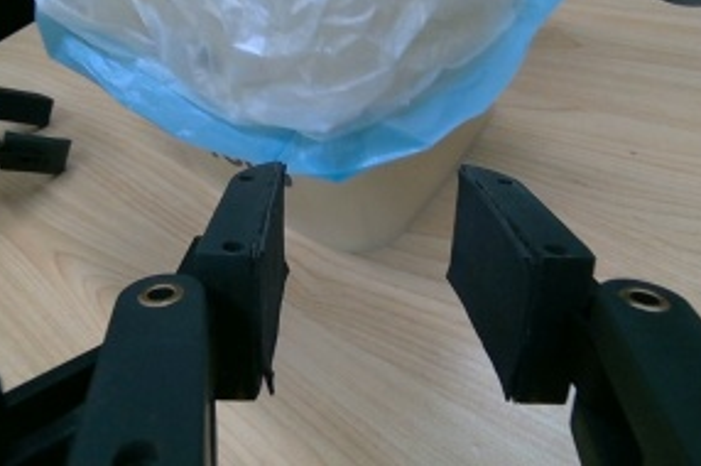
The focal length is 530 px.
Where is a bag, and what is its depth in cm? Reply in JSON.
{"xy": [322, 25], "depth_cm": 15.1}
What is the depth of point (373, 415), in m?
0.200
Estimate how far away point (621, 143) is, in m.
0.271
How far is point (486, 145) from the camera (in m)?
0.290
